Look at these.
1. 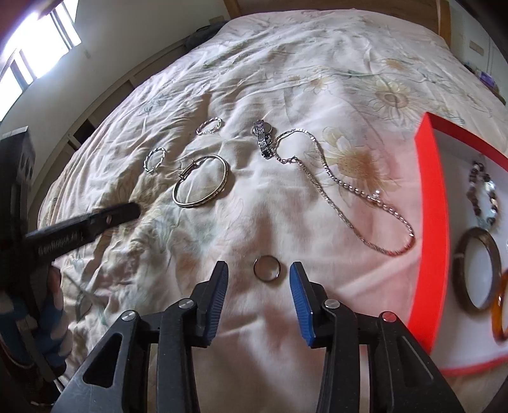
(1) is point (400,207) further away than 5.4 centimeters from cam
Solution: Yes.
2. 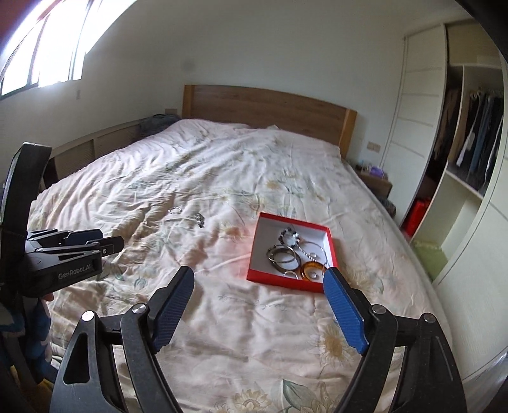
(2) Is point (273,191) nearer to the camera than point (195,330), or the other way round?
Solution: Point (195,330).
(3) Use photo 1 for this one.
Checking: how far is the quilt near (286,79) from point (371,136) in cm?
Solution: 18.6 centimeters.
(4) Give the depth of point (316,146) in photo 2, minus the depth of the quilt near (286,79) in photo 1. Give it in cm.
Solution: 126.9 centimeters.
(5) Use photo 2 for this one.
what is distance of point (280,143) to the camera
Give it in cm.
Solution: 145.7 centimeters.
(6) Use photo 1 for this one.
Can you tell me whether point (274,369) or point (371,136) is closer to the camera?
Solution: Point (274,369).
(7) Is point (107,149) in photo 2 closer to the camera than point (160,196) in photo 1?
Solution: No.
